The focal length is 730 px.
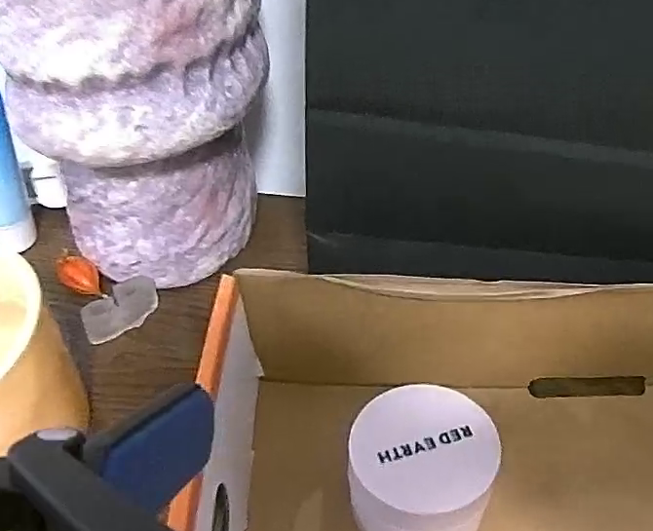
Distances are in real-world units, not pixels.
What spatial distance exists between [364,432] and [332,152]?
0.112 m

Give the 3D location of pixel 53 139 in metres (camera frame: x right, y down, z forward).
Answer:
(-0.124, -0.054, 0.308)

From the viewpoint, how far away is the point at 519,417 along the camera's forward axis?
0.325 m

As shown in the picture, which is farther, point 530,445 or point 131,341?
point 131,341

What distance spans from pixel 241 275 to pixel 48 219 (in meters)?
0.203

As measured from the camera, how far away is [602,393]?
12.99 inches

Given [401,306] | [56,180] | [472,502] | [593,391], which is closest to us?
[472,502]

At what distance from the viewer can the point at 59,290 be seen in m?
0.396

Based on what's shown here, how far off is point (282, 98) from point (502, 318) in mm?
189

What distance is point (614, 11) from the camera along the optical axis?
23.0 cm

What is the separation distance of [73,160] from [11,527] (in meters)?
0.245

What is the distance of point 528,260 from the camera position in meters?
0.314

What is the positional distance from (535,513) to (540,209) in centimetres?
13.1

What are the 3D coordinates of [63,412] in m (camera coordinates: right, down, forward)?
(-0.117, 0.065, 0.303)

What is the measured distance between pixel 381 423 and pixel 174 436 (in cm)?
15.0

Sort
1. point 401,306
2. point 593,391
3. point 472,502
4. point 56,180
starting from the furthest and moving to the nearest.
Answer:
point 56,180 > point 593,391 > point 401,306 > point 472,502

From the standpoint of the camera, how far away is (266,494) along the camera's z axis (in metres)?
0.303

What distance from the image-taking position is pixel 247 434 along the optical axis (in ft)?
1.013

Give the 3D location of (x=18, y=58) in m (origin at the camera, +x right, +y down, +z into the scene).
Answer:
(-0.136, -0.085, 0.286)

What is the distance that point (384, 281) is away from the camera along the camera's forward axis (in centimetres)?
29.6

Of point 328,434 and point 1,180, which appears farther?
point 1,180

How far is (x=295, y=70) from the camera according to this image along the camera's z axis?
1.304 ft
